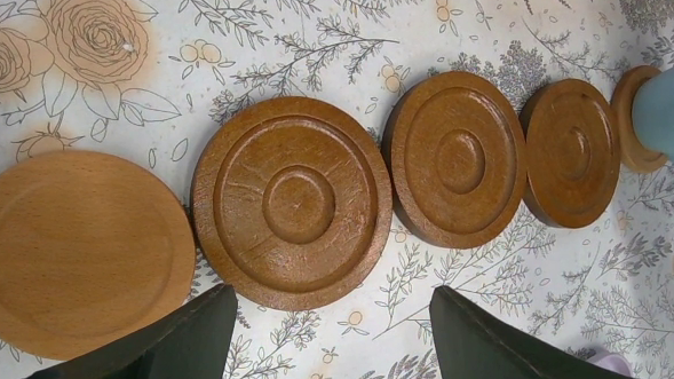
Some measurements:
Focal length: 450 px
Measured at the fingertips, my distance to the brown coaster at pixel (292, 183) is 10 cm.
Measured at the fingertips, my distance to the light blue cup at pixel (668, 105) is 33 cm.
